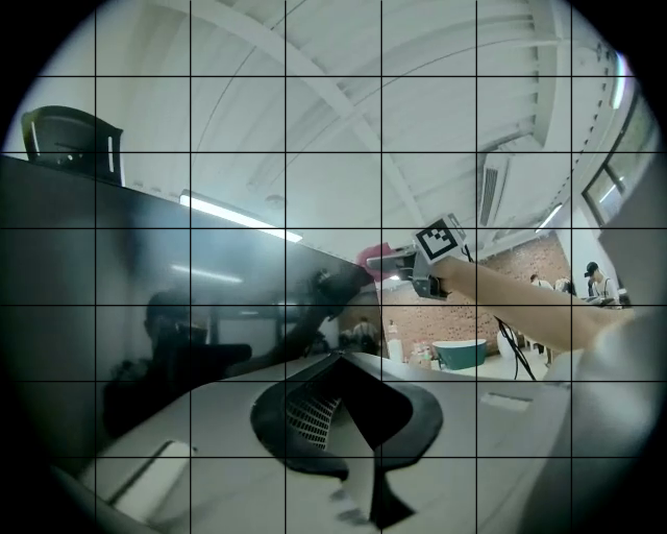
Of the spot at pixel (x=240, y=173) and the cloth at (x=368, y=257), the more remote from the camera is the spot at pixel (x=240, y=173).
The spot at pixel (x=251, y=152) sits ninety-nine centimetres from the camera.
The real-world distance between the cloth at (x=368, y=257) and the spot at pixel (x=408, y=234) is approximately two hundred fifty-four centimetres.
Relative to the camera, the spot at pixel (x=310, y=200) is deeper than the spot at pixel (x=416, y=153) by forty-seven centimetres.
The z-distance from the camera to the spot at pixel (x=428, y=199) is one hundred seventy-four centimetres.
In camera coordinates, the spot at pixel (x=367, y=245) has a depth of two hundred eighty centimetres.
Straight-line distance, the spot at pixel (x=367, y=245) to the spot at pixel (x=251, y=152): two hundred twenty-three centimetres.
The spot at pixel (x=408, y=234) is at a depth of two hundred fifty-three centimetres.
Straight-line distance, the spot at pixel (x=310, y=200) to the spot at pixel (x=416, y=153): one hundred fifteen centimetres.
